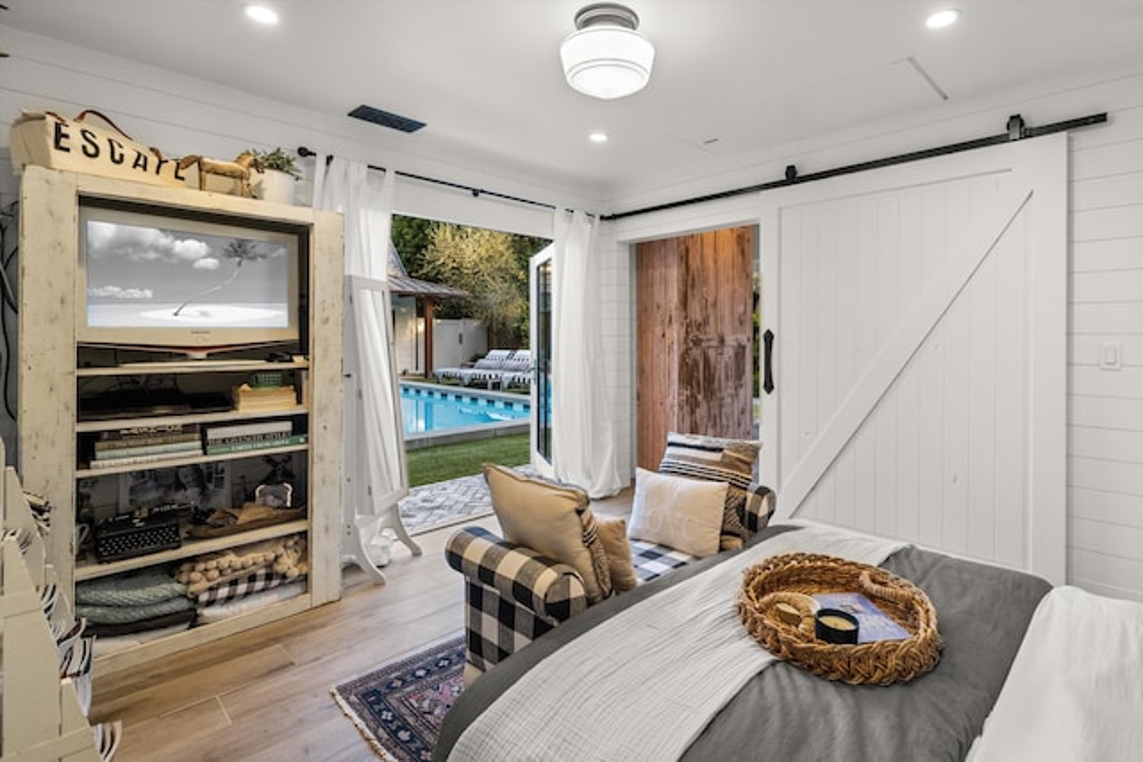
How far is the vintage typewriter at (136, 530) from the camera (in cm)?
242.2
